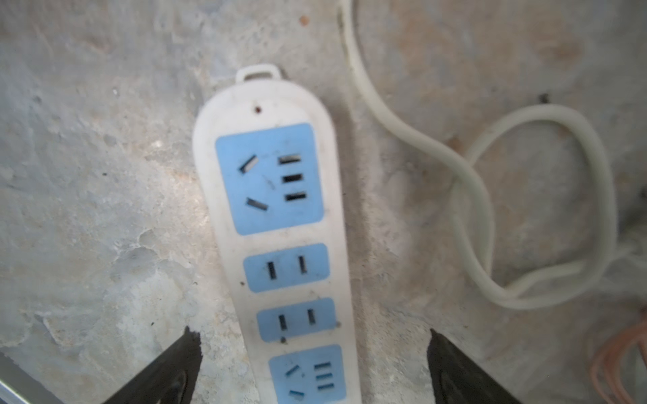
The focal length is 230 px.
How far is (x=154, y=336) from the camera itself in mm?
127

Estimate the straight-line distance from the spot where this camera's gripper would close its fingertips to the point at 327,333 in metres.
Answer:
0.012

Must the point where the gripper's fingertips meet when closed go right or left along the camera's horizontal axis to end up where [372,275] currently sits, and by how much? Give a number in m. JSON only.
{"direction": "right", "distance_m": 0.036}

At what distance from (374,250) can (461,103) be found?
0.080m

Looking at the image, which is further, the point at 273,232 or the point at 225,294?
the point at 225,294

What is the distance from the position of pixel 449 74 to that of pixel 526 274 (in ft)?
0.383

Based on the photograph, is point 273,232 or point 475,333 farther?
point 475,333

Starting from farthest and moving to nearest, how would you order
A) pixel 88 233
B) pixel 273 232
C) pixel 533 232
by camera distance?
pixel 533 232 > pixel 88 233 > pixel 273 232

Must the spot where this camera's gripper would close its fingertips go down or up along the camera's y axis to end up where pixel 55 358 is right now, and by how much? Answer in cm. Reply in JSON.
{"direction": "down", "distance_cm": 2.2}

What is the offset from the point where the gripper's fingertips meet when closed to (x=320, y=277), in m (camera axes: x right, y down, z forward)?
(0.005, -0.027, 0.000)

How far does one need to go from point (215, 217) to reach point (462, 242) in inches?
4.34

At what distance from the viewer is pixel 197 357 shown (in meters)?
0.091

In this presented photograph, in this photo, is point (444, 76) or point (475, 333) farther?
point (475, 333)

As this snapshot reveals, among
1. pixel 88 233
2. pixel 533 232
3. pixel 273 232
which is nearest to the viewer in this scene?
pixel 273 232

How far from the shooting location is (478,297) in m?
0.142

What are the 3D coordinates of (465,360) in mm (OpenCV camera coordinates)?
(50, 44, 74)

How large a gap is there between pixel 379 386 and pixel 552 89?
18.7 cm

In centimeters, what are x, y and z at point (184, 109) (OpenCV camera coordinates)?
(-5.5, -4.4, 9.9)

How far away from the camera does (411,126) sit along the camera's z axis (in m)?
0.105

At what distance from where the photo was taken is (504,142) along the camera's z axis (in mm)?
117

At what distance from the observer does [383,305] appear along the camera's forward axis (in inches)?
5.39

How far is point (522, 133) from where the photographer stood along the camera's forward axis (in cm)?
11.6

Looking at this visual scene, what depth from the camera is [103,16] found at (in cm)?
8.7

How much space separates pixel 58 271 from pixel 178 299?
57 millimetres

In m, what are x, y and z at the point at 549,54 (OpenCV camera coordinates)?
(0.112, -0.072, 0.107)

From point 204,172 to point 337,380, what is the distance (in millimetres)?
108

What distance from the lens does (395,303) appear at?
0.137 m
